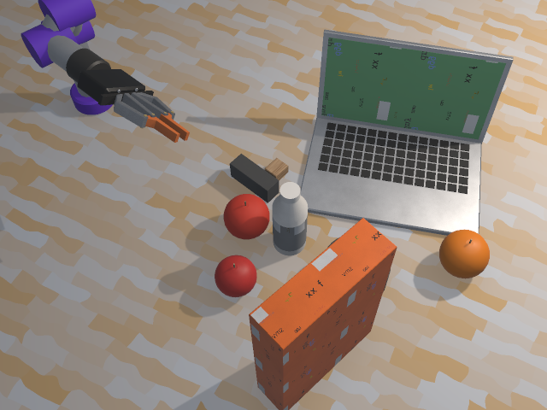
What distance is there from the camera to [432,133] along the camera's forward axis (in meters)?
1.119

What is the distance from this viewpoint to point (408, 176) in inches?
42.26

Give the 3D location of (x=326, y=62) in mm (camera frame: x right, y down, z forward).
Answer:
(92, -243, 1050)

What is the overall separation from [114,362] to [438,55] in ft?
2.277

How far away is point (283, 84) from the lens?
3.977 feet

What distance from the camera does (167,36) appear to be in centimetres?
129.0

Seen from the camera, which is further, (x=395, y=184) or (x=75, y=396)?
(x=395, y=184)

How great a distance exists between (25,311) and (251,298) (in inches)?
13.56

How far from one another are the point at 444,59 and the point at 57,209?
0.692 meters

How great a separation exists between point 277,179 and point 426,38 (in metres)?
0.501

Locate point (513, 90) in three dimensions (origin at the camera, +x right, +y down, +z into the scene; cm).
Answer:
(47.5, -22.6, 119.7)

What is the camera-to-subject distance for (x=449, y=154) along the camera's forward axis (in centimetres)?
109.7

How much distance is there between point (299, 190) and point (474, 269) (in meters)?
0.298

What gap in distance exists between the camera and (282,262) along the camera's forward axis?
3.276 ft

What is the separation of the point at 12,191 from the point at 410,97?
707mm

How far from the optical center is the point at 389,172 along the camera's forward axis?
107.8 centimetres

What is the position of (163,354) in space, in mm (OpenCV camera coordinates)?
(-162, 220, 920)

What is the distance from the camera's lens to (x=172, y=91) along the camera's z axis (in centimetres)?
120.5

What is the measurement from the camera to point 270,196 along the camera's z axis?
41.49 inches
